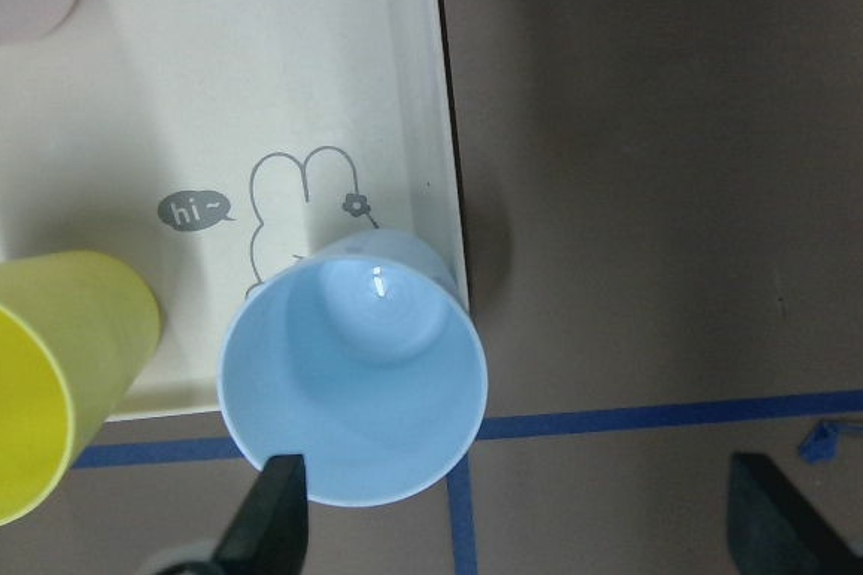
How far apart are the jaw tips and the pale blue IKEA cup? No need to be exact. Tell me briefly.
=> About 12 cm straight-line.
